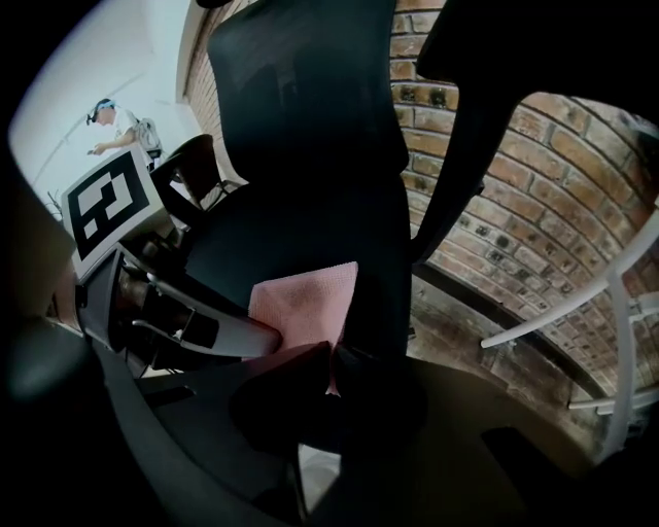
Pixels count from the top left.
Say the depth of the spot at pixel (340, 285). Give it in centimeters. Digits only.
12.8
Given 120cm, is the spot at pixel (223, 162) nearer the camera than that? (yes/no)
No.
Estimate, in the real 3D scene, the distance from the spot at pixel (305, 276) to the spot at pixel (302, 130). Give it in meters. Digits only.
0.334
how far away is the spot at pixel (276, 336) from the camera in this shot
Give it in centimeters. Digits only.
13.6
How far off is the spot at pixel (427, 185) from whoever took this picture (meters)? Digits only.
0.365
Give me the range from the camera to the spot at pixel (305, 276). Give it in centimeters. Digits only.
13.7
